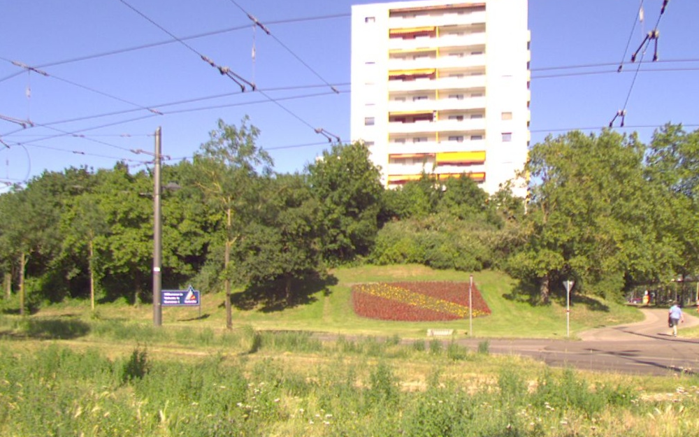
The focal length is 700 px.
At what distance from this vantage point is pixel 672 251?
2673 inches

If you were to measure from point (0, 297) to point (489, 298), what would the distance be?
53.5 metres

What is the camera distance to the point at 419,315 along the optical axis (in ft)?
141

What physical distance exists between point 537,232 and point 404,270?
34.1 feet

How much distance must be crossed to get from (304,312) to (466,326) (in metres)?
11.4

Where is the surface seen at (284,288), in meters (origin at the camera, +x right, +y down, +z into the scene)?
(-4.79, 5.10, 51.99)

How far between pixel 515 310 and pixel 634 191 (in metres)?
39.7

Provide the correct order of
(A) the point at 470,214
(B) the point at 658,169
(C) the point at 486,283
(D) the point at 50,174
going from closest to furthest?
(C) the point at 486,283 < (A) the point at 470,214 < (D) the point at 50,174 < (B) the point at 658,169

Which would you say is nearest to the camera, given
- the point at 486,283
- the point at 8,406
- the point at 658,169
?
the point at 8,406

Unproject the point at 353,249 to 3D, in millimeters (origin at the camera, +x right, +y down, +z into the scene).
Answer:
(352, 2310, 53001)

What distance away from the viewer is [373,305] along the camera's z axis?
46082 millimetres

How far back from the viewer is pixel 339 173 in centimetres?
5299

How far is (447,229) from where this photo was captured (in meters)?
55.5

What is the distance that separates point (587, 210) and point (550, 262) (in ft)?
15.3

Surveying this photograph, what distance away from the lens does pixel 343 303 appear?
47583mm

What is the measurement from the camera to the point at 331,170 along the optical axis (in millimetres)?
53039

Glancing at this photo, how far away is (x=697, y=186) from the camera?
69.2 m

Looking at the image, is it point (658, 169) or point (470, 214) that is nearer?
point (470, 214)

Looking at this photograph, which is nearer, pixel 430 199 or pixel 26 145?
pixel 26 145

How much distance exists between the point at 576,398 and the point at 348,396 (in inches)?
122

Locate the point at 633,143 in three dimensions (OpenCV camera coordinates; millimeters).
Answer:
(30574, -7798, 74341)

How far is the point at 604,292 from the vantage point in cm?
5707

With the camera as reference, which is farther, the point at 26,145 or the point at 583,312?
the point at 583,312
